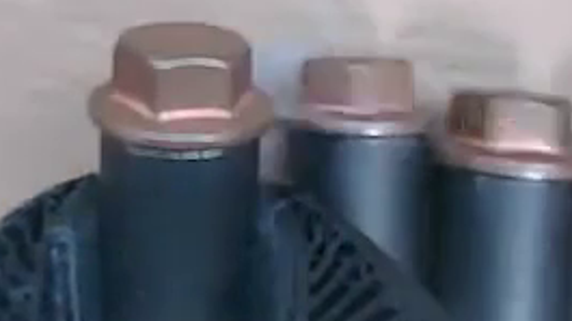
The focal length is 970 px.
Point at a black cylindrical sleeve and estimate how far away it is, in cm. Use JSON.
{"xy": [171, 201], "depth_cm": 11.0}
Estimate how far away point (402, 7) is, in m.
0.149
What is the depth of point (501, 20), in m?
0.147
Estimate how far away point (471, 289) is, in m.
0.133
